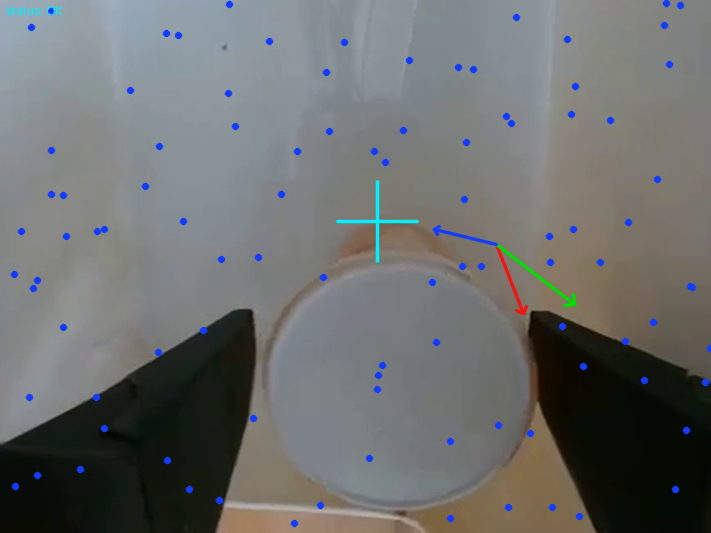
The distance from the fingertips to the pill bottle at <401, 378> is 1.0 in.
